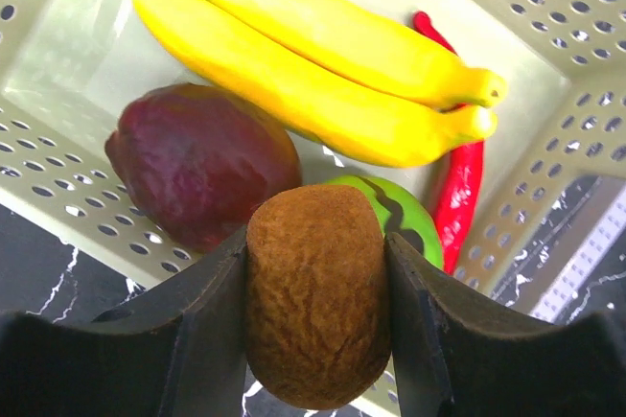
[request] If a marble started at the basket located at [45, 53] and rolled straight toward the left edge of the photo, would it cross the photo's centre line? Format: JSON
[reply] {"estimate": "no"}
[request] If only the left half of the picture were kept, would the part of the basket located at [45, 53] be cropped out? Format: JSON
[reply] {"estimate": "no"}
